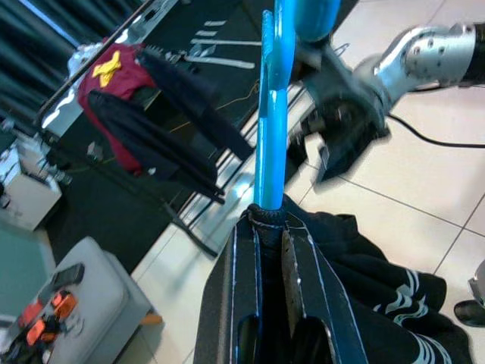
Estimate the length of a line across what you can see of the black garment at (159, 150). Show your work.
Real span: about 59.8 cm
Edge pixels: (89, 96), (217, 195)
Span in pixels = sqrt((217 - 89)^2 + (195 - 96)^2) = 162 px
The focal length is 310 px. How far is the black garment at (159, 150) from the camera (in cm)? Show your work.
Distance from the camera = focal length * real span / span in pixels = 310 * 59.8 / 162 = 114.4 cm
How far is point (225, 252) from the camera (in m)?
0.082
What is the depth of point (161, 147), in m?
1.094
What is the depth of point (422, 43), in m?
0.320
